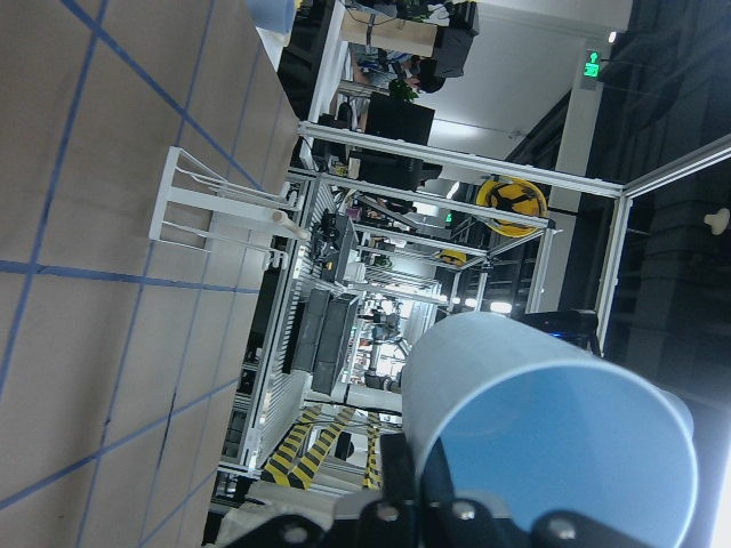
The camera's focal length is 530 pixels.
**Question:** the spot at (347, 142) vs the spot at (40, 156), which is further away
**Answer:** The spot at (347, 142)

